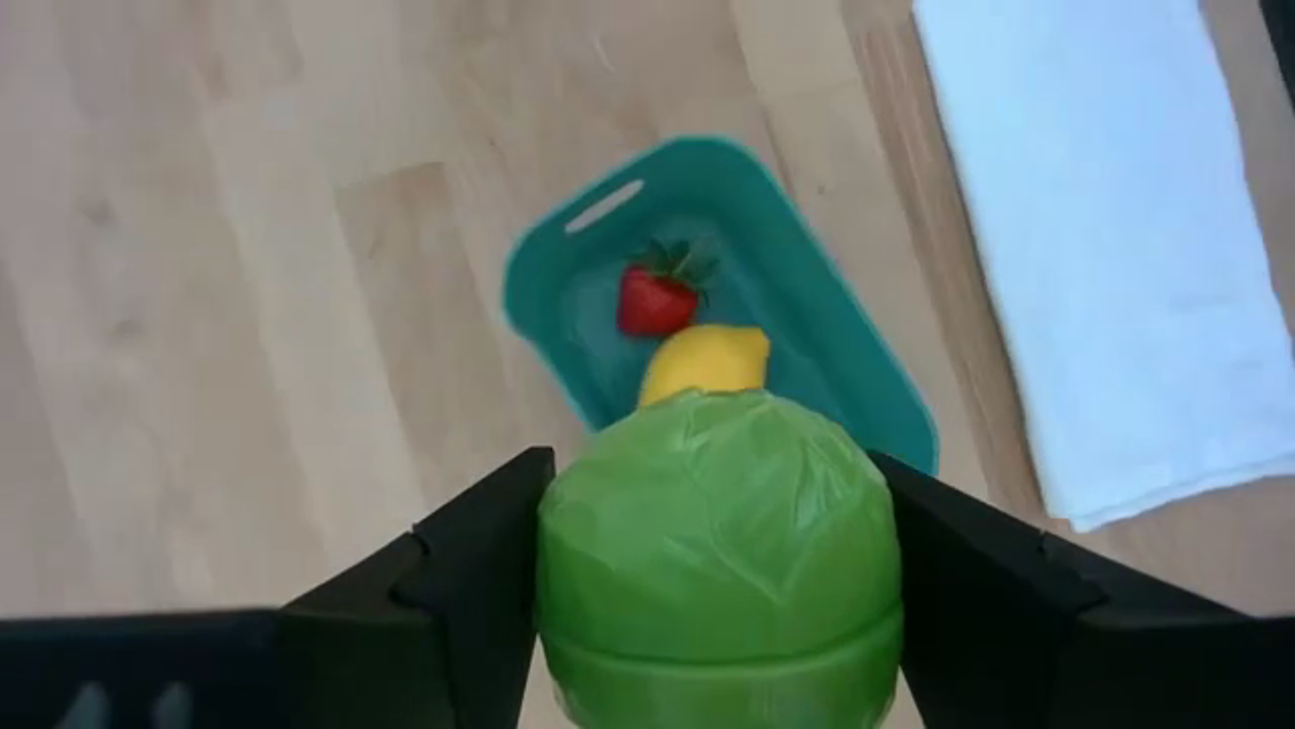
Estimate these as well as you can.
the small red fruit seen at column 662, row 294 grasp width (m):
0.032
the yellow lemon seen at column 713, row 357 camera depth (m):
0.239
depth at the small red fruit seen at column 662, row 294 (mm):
249
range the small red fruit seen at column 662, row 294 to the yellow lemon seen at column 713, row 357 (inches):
1.2
